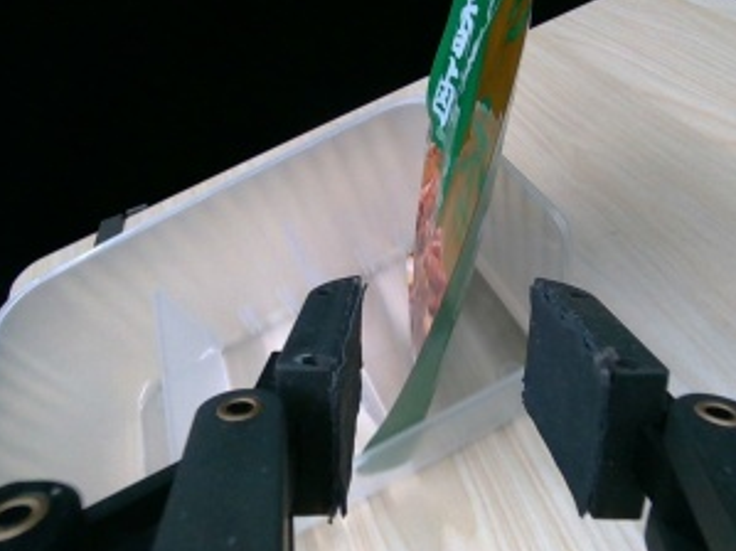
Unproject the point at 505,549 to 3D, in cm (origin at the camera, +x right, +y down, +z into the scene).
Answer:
(5.5, 11.0, 21.1)

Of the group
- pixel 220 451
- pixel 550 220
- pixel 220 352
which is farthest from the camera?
pixel 220 352

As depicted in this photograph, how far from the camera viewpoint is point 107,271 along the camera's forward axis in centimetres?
27.4

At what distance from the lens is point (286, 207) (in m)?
0.289

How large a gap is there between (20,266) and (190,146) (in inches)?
15.66

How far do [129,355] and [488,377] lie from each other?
19.8 centimetres

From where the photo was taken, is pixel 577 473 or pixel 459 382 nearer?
pixel 577 473

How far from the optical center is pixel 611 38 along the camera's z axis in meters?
0.408

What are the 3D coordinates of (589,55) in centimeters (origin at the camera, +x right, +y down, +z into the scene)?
(17.0, -16.9, 40.2)

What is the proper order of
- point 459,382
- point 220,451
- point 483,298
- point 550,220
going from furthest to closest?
point 483,298 → point 459,382 → point 550,220 → point 220,451

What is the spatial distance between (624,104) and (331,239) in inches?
8.76

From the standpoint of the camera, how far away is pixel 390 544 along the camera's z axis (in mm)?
227

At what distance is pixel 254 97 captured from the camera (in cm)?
94.3

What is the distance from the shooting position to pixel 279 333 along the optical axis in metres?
0.320

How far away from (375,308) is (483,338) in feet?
0.217

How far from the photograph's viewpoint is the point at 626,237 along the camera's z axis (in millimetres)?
287

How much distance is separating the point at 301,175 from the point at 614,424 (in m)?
0.232

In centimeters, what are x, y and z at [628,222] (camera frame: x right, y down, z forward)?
(14.6, -3.0, 29.3)

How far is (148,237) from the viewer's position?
0.893 ft

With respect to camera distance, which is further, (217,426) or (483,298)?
(483,298)

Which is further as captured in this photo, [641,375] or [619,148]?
[619,148]

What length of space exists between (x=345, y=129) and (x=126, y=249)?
125mm

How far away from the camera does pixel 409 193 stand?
12.11 inches
